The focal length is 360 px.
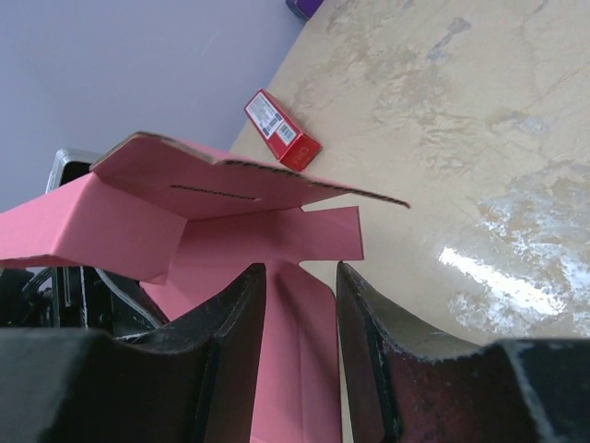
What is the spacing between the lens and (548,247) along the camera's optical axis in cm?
25.3

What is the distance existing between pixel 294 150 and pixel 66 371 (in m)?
0.45

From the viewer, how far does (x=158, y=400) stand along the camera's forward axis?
4.8 centimetres

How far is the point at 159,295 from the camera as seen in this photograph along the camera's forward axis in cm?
21.8

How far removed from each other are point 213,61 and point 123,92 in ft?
0.54

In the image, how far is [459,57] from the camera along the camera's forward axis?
0.38 m

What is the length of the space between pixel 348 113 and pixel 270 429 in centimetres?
40.2

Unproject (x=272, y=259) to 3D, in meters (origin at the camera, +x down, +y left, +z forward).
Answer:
(0.014, 0.013, 0.155)

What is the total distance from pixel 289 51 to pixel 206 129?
0.21 meters

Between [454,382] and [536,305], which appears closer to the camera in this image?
[454,382]

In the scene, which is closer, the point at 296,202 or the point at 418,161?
the point at 296,202

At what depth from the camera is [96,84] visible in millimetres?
567

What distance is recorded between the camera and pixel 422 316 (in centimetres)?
29.6

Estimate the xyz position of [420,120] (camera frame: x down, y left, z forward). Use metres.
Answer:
(-0.113, -0.125, 0.382)

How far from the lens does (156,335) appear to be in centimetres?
7.6

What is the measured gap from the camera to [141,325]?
21.9cm

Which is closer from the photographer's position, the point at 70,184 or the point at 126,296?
the point at 70,184
